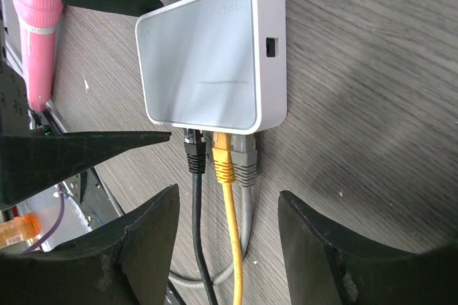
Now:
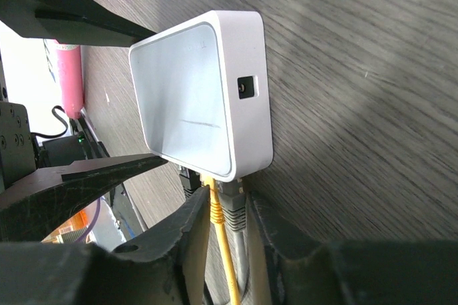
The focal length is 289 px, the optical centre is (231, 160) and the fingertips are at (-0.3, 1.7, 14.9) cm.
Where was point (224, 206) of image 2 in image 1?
[236, 164]
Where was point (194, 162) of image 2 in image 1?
[210, 121]
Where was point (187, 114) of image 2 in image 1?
[208, 75]
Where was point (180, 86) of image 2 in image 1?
[201, 50]
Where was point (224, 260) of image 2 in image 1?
[229, 220]
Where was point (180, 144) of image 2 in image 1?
[196, 106]
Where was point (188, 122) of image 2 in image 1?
[209, 83]
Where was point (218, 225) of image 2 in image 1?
[227, 185]
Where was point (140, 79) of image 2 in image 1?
[148, 49]
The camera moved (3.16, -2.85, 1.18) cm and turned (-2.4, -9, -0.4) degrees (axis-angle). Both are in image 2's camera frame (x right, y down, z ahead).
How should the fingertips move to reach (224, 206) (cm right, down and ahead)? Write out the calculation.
Same point in image 1: (236, 164)
Lens distortion: small
Without the rotation = (236, 164) rotated by (2.4, 9, 0.4) degrees = (282, 152)
Disparity in x = 282 - 224 = 58 px
Pixels from centre = 282 - 231 = 51 px
Depth = (focal length × move right - pixels from centre × move ahead) / disparity = (289 × 3.16 - 51 × 1.18) / 58 = (913.24 - 60.18) / 58 = 853.06 / 58 = 14.7 cm
Right of the camera = (x - centre x) × depth / focal length = (224 - 231) × 14.7 / 289 = -0.4 cm
Down from the camera = (y - centre y) × depth / focal length = (206 - 160) × 14.7 / 289 = 2.3 cm
From the fingertips = (right, down, depth) - fingertips = (-0.4, 2.3, 14.7) - (-0.3, 1.7, 14.9) = (-0.1, 0.6, -0.2) cm
Is that point where the fingertips would close? yes
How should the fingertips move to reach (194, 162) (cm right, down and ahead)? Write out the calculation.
Same point in image 1: (210, 121)
Lens distortion: small
Without the rotation = (210, 121) rotated by (2.4, 9, 0.4) degrees = (256, 109)
Disparity in x = 256 - 194 = 62 px
Pixels from centre = 256 - 231 = 25 px
Depth = (focal length × move right - pixels from centre × move ahead) / disparity = (289 × 3.16 - 25 × 1.18) / 62 = (913.24 - 29.5) / 62 = 883.74 / 62 = 14.3 cm
Right of the camera = (x - centre x) × depth / focal length = (194 - 231) × 14.3 / 289 = -1.8 cm
Down from the camera = (y - centre y) × depth / focal length = (162 - 160) × 14.3 / 289 = 0.1 cm
From the fingertips = (right, down, depth) - fingertips = (-1.8, 0.1, 14.3) - (-0.3, 1.7, 14.9) = (-1.5, -1.6, -0.6) cm
Is that point where the fingertips would close? maybe
